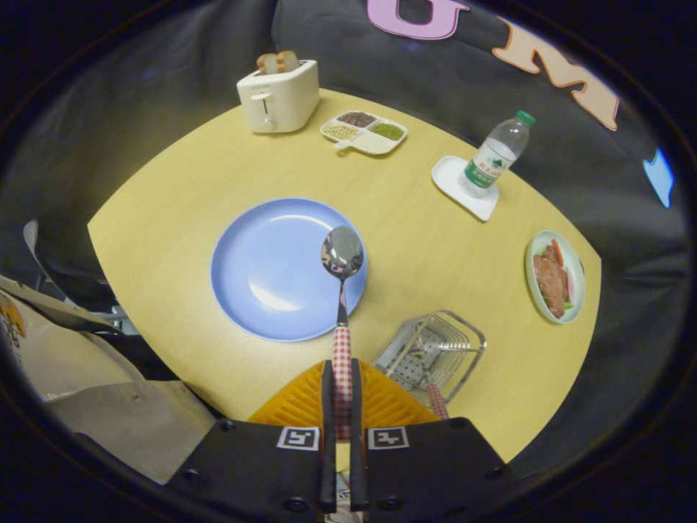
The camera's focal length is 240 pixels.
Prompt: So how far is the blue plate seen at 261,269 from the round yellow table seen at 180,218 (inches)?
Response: Between the blue plate seen at 261,269 and the round yellow table seen at 180,218, the distance is 8.6 in.

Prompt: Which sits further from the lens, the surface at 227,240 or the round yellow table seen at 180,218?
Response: Comparing the round yellow table seen at 180,218 with the surface at 227,240, the object at greater depth is the round yellow table seen at 180,218.

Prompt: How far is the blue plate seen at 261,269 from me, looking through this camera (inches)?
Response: From the lens, the blue plate seen at 261,269 is about 12.2 in away.

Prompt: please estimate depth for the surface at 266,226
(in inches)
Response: The surface at 266,226 lies at roughly 13.0 in from the camera.

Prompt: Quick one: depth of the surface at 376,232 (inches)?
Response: In this image, the depth of the surface at 376,232 is roughly 13.9 in.

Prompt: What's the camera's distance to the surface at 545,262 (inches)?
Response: The camera is separated from the surface at 545,262 by 12.7 in.

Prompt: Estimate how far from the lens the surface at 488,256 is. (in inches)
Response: The scene depth at the surface at 488,256 is 13.9 in.

